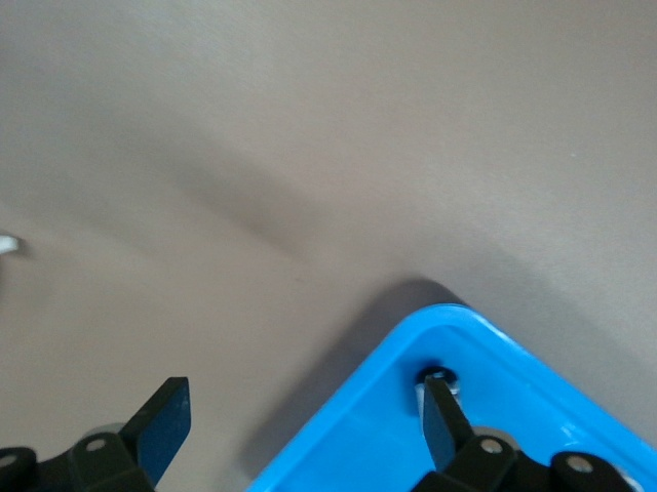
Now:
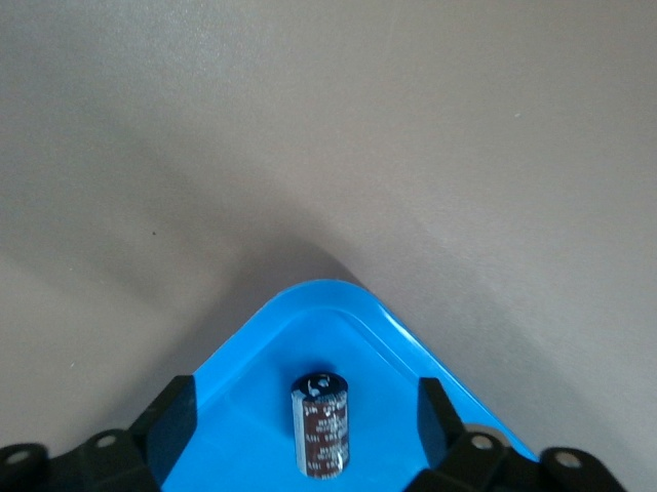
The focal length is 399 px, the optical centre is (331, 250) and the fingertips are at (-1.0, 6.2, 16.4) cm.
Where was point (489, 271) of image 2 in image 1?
[557, 276]
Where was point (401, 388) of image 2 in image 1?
[499, 373]
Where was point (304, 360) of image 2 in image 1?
[420, 359]
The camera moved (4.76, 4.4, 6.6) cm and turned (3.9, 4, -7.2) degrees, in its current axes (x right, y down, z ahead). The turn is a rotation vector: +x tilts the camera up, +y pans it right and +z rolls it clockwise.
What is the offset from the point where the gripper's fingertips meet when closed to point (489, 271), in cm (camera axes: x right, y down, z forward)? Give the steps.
Match in image 1: (557, 276)
Lens distortion: small
Corrected for the turn = (557, 276) rotated by (-3.9, -4, 7.2) degrees = (517, 328)
Parallax in y = 328 - 271 = 57 px
Pixels from centre = 328 - 250 = 78 px
Depth = (focal length * move down - pixels from centre * move ahead) / parallax = (399 * 4.4 - 78 * 6.6) / 57 = (1755.6 - 514.8) / 57 = 1240.8 / 57 = 21.8 cm
Right of the camera = (x - centre x) * depth / focal length = (489 - 331) * 21.8 / 399 = 8.6 cm
Down from the camera = (y - centre y) * depth / focal length = (271 - 250) * 21.8 / 399 = 1.1 cm
From the fingertips = (right, down, depth) - fingertips = (8.6, 1.1, 21.8) - (-1.0, 6.2, 16.4) = (9.6, -5.1, 5.4) cm
If I closed now, would that point be between the fingertips? no
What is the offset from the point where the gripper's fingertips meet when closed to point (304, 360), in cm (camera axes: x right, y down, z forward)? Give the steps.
Match in image 1: (420, 359)
Lens distortion: small
Corrected for the turn = (420, 359) rotated by (-3.9, -4, 7.2) degrees = (377, 396)
Parallax in x = 377 - 304 = 73 px
Pixels from centre = 377 - 331 = 46 px
Depth = (focal length * move right - pixels from centre * move ahead) / parallax = (399 * 4.76 - 46 * 6.6) / 73 = (1899.24 - 303.6) / 73 = 1595.64 / 73 = 21.9 cm
Right of the camera = (x - centre x) * depth / focal length = (304 - 331) * 21.9 / 399 = -1.5 cm
Down from the camera = (y - centre y) * depth / focal length = (360 - 250) * 21.9 / 399 = 6.0 cm
From the fingertips = (right, down, depth) - fingertips = (-1.5, 6.0, 21.9) - (-1.0, 6.2, 16.4) = (-0.5, -0.2, 5.5) cm
If I closed now, would that point be between the fingertips? no
